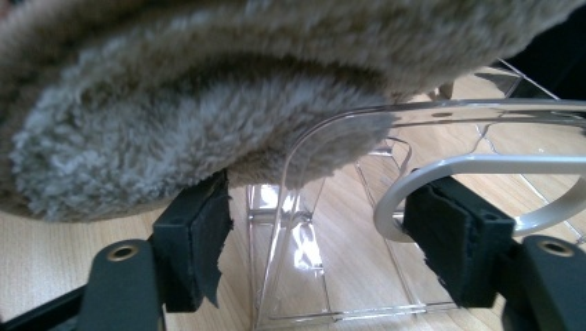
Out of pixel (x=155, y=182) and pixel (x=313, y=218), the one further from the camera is pixel (x=313, y=218).
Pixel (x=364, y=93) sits 9 cm from the camera.
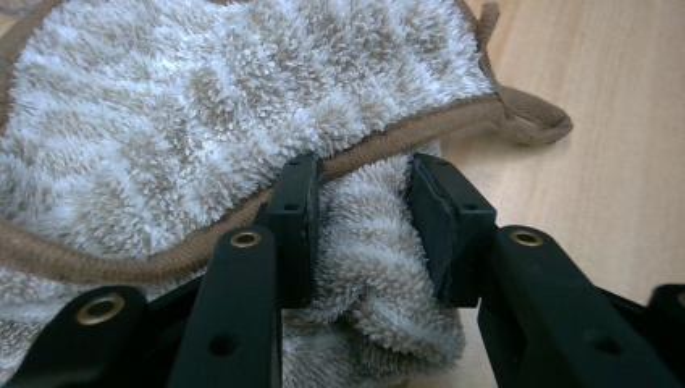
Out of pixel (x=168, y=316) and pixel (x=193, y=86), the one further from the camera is pixel (x=193, y=86).
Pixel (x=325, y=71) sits 11 cm from the camera.
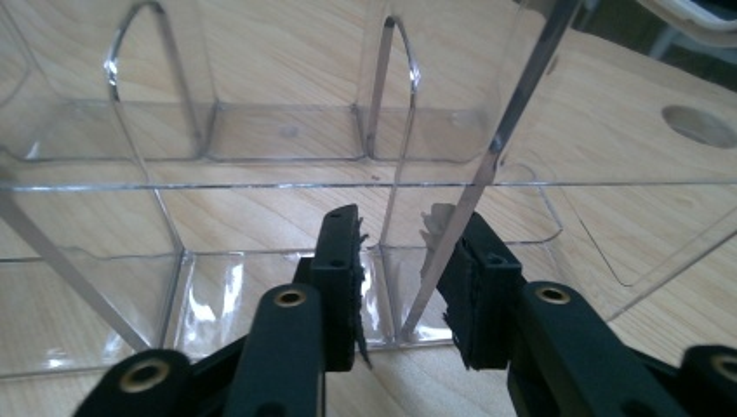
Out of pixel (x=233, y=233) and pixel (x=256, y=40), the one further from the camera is pixel (x=256, y=40).
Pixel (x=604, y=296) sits 16 cm from the camera.
